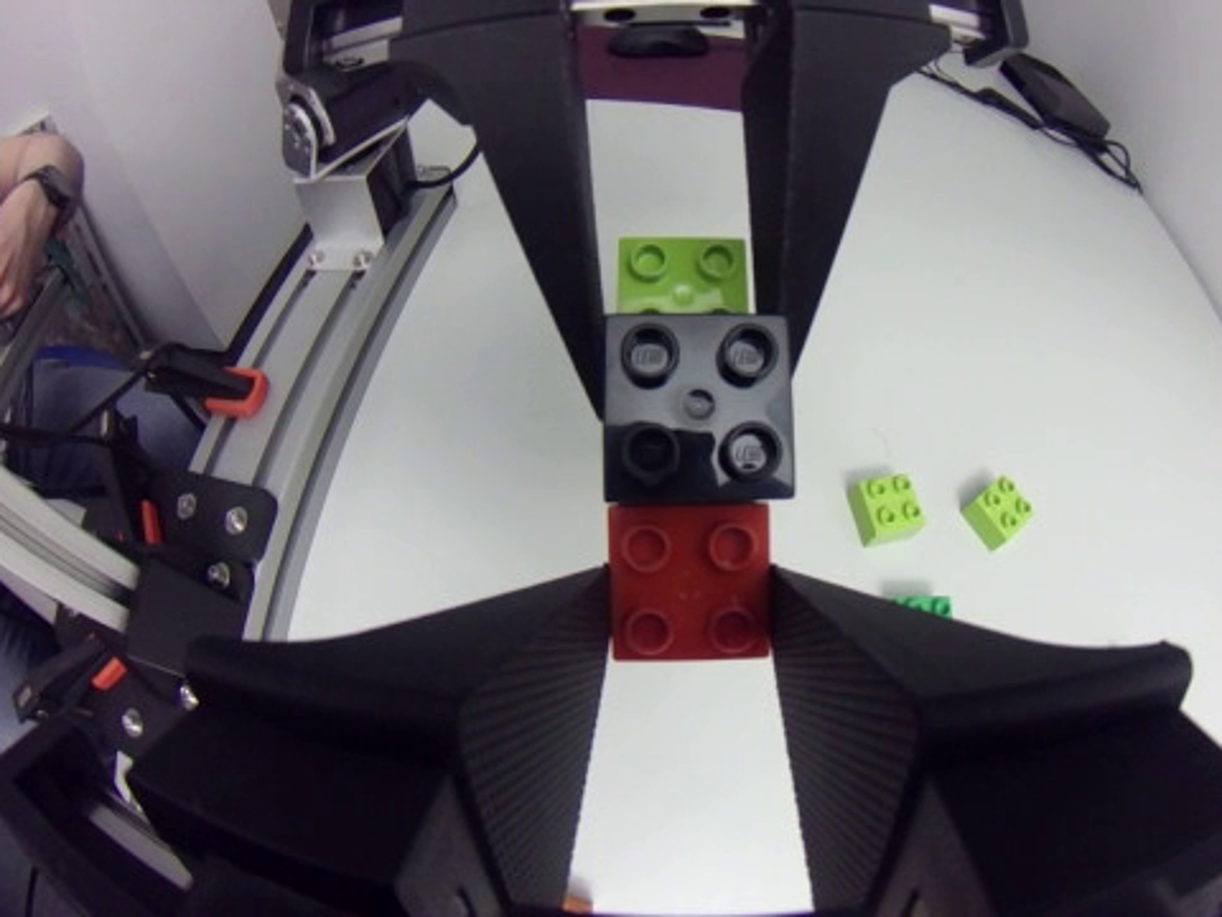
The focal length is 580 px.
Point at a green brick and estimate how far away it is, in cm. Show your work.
Location: (887, 510)
Opposite edges: (876, 478), (895, 539)
Apparent size = sqrt((895 - 876)^2 + (539 - 478)^2) = 64 px
Real size ≈ 3.4 cm
Distance = focal length * real size / apparent size = 580 * 3.4 / 64 = 30.8 cm
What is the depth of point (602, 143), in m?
0.474
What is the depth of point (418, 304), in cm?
35.1
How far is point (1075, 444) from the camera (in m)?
0.356
